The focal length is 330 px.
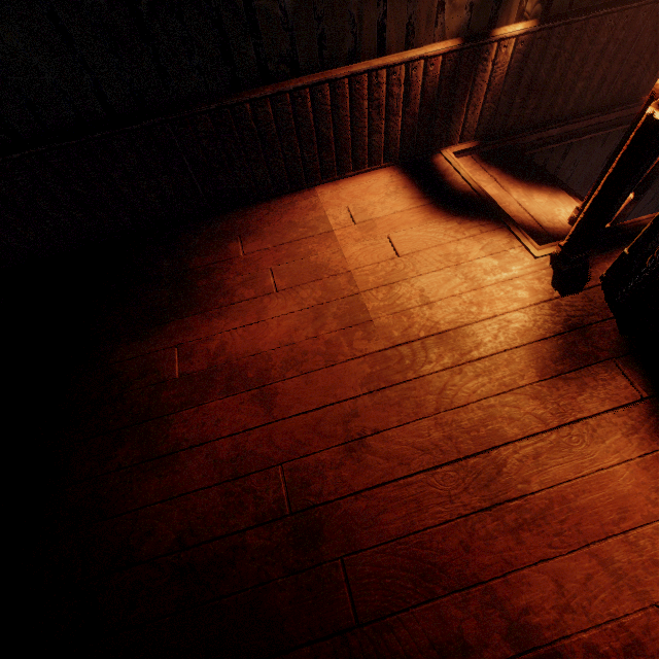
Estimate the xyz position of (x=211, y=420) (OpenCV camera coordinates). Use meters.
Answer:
(-0.71, 0.55, 1.99)

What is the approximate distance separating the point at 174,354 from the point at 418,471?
5.66ft

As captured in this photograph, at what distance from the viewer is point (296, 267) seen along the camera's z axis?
2.60 m

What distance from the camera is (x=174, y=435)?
196 cm

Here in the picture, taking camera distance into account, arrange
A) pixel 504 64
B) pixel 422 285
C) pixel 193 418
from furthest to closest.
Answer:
pixel 504 64, pixel 422 285, pixel 193 418

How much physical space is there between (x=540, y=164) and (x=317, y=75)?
2.78 m

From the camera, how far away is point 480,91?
2.85 meters

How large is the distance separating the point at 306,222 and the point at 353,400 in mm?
1667

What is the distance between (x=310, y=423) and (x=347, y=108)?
248 cm

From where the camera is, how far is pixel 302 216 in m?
2.93

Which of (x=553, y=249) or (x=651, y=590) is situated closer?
(x=651, y=590)

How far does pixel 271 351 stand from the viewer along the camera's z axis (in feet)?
7.23

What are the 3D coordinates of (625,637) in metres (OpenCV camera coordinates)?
(1.18, 1.23, 1.31)

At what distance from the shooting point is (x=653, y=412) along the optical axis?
5.74 feet

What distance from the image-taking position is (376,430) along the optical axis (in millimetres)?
1851

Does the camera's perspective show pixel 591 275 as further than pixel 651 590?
Yes

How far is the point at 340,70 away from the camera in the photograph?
2.47 m

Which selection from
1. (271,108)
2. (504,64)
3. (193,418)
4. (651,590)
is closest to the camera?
(651,590)

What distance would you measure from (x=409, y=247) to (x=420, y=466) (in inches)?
63.8

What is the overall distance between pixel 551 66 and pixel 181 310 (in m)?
3.72

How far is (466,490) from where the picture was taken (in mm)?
1646

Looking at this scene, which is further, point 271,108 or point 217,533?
point 271,108

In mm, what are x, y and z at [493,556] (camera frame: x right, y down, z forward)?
(744, 1029, 1493)
